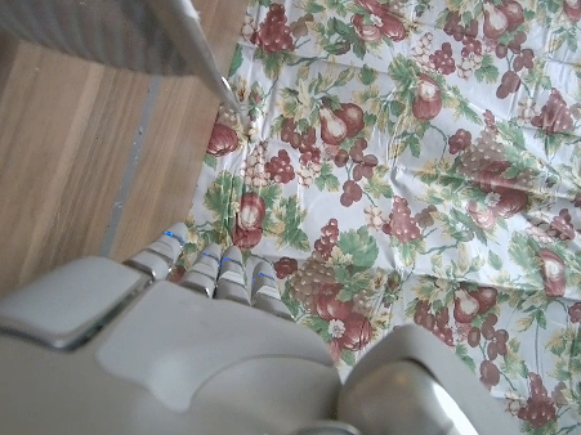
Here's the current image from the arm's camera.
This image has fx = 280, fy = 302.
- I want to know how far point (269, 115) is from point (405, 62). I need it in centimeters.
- roughly 28.0 cm
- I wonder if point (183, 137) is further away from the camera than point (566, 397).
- no
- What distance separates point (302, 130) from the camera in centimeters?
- roughly 55.8 cm
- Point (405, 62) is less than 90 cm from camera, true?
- yes
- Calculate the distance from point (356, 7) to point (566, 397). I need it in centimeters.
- roughly 81.3 cm
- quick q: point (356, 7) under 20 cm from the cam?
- no
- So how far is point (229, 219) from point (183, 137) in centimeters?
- roughly 16.8 cm
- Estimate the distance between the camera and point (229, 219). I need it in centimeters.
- roughly 49.8 cm
